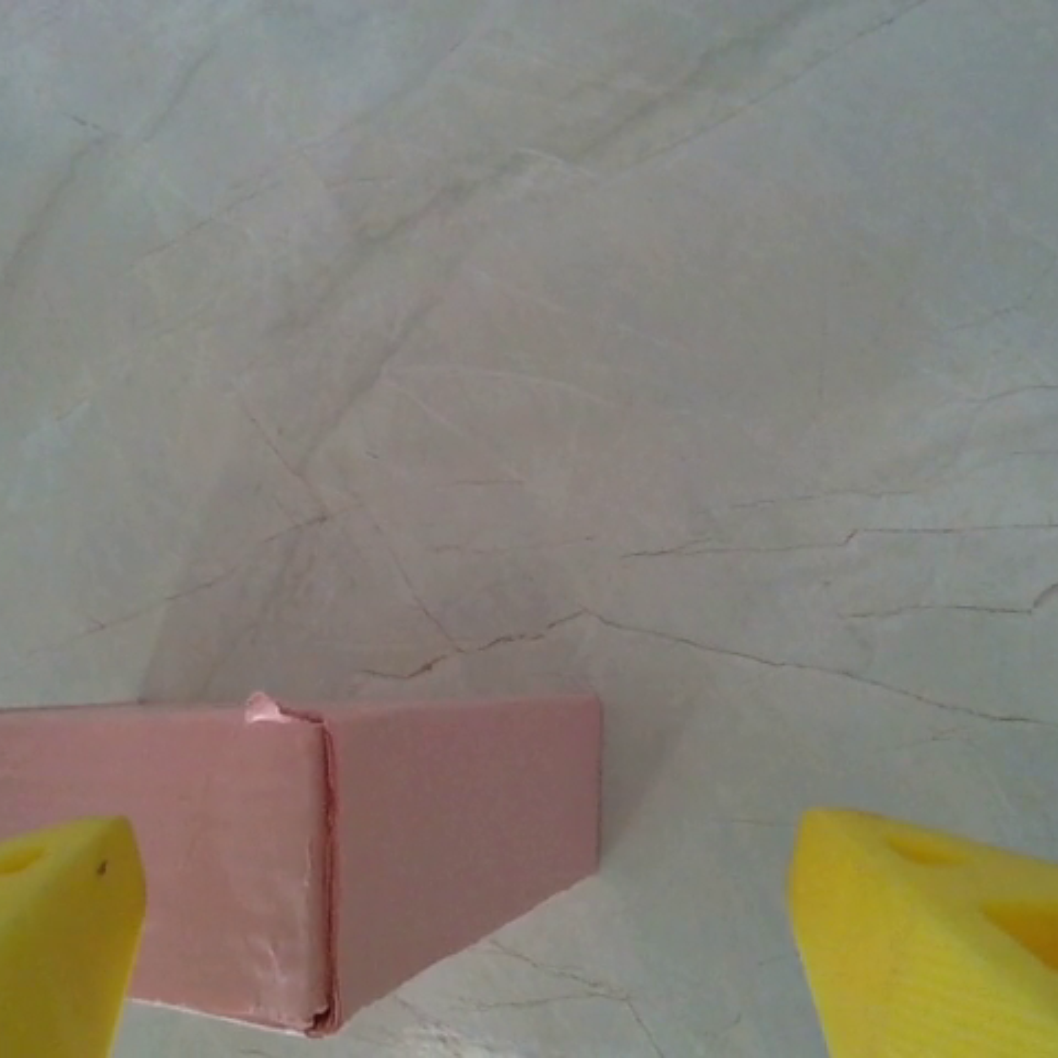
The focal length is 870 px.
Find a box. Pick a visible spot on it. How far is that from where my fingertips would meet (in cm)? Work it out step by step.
Where the fingertips would meet: pixel (462, 858), depth ≈ 9.3 cm
Box: pixel (195, 816), depth ≈ 12.6 cm
Ahead = object depth - fingertip depth = 12.6 - 9.3 = 3.3 cm
Right of the fingertips ≈ -3.8 cm
Down from the fingertips ≈ 0.6 cm
Total distance = sqrt(ahead^2 + right^2 + down^2) = sqrt(3.3^2 + (-3.8)^2 + 0.6^2) = 5.1 cm
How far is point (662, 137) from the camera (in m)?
0.211
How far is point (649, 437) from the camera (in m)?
0.204
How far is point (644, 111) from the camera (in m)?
0.214
